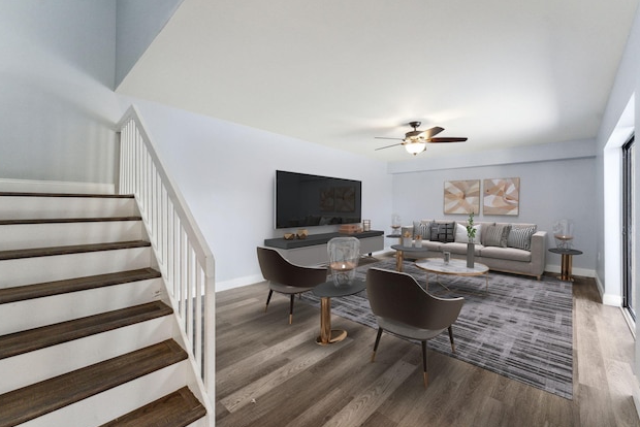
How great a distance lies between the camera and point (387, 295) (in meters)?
2.13

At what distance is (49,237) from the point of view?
6.29 ft

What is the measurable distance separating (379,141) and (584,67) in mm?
3099

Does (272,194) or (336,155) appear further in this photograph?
(336,155)

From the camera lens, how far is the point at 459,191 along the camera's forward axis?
647 centimetres

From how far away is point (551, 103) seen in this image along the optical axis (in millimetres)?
3289

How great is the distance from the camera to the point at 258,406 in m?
1.72

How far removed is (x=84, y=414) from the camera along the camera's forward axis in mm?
1273

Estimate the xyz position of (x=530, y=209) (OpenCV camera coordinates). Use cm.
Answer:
(420, -7, 567)

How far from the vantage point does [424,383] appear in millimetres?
1942

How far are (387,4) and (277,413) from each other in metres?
2.55

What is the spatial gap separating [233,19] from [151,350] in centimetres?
215

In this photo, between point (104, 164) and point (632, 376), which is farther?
point (104, 164)

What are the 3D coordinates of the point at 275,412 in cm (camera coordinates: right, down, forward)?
(-27, 119, 168)

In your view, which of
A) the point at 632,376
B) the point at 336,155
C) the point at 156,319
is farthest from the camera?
the point at 336,155

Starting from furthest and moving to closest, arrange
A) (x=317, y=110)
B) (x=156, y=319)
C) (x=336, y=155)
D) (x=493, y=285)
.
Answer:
1. (x=336, y=155)
2. (x=493, y=285)
3. (x=317, y=110)
4. (x=156, y=319)

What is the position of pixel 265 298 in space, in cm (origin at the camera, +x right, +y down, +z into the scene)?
(-71, 111, 365)

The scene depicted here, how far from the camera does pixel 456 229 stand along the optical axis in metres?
5.98

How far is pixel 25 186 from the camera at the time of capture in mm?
2550

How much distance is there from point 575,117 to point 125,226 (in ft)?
17.5

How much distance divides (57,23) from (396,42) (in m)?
3.31

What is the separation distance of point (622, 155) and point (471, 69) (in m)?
2.80

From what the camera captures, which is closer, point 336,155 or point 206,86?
point 206,86
